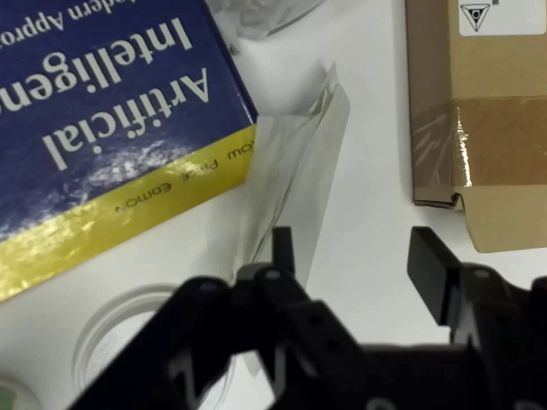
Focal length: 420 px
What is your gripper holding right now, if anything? Nothing that can be seen.
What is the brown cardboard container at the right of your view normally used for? It is normally used for packing, storing or shipping items.
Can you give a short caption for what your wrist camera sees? A robot gripper reaches over a white surface with a blue and yellow textbook, a folded white sheet and a cardboard box.
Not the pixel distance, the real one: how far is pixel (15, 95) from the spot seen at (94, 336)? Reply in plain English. Pixel (15, 95) and the spot seen at (94, 336) sit about 5.1 in from each other.
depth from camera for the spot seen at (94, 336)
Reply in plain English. The range from the camera to the spot seen at (94, 336) is 9.0 in.
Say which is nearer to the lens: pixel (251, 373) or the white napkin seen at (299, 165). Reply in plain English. In the depth comparison of pixel (251, 373) and the white napkin seen at (299, 165), the closer one is the white napkin seen at (299, 165).
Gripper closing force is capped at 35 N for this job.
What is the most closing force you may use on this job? The closing force may not go above 35 N.
